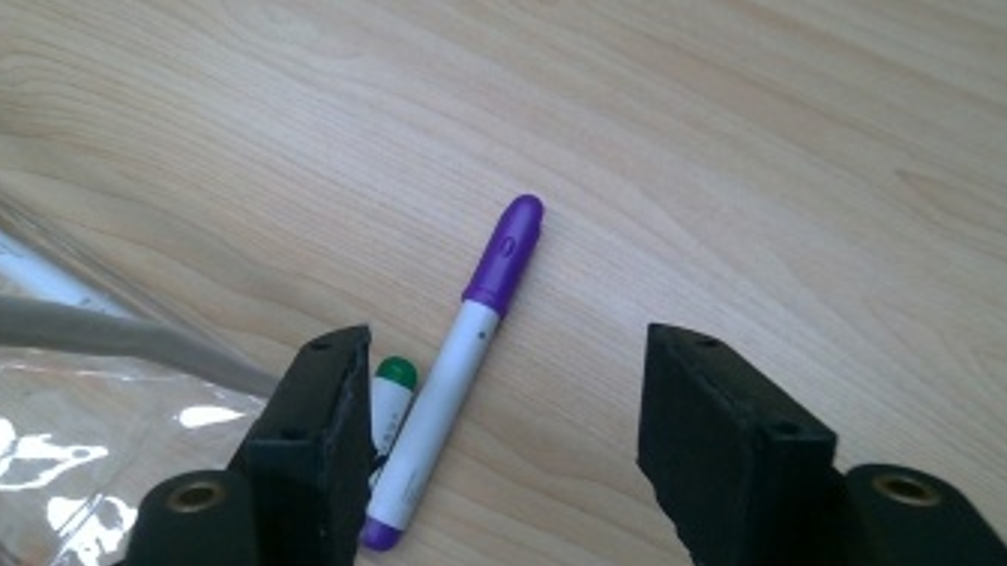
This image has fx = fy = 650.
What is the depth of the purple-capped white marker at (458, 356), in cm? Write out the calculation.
Actual size ≈ 13.5 cm
Opposite edges: (371, 548), (532, 197)
Size in pixels = √((532 - 371)² + (548 - 197)²) = 386 px
Distance = focal length × actual size / size in pixels = 650 × 13.5 / 386 = 22.7 cm
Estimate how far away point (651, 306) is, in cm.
24.0
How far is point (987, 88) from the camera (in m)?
0.26
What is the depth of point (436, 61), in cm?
27.1
